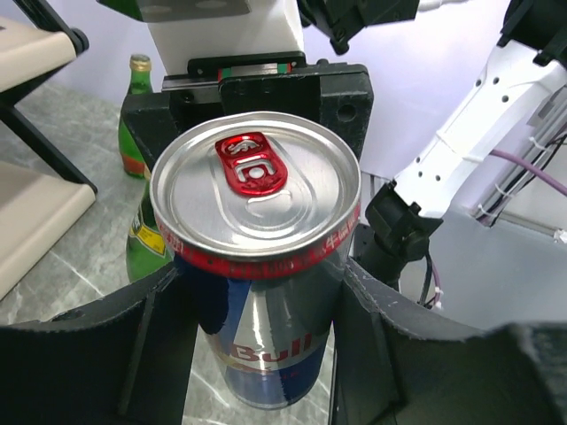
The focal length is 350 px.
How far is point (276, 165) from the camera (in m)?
0.090
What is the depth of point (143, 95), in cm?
13.6
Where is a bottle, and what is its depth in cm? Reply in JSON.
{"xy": [140, 64], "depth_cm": 46.7}
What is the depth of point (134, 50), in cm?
68.5
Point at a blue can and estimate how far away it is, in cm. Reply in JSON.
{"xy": [254, 192], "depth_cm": 8.4}
